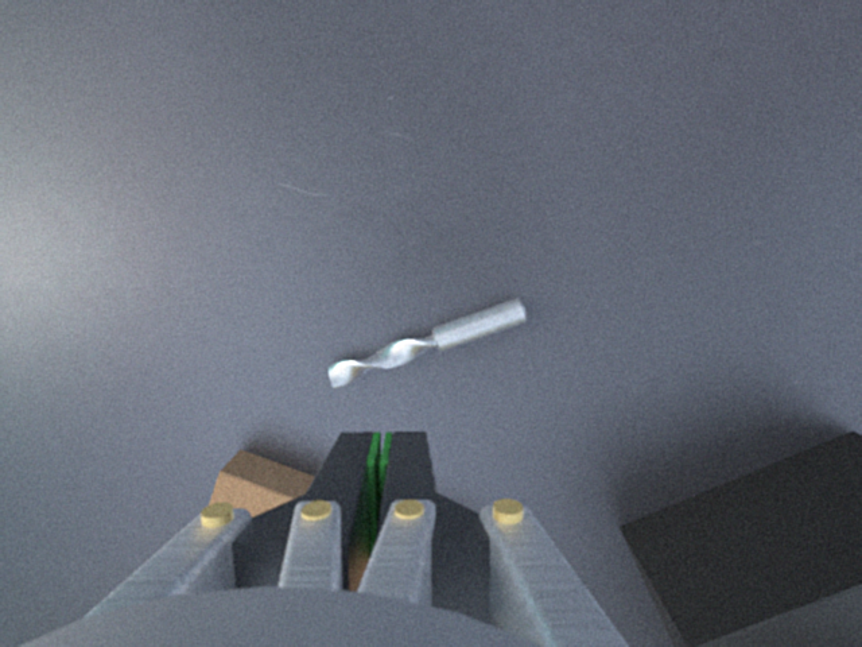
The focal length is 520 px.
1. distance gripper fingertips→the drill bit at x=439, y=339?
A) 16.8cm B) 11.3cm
B)
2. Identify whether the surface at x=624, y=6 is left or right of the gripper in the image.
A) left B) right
B)
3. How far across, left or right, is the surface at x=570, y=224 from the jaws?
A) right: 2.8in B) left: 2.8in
A)
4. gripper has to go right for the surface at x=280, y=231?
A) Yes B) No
B)
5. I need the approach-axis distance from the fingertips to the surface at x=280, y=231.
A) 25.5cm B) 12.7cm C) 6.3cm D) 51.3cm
B)
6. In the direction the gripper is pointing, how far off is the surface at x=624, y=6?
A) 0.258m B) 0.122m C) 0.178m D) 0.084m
B)
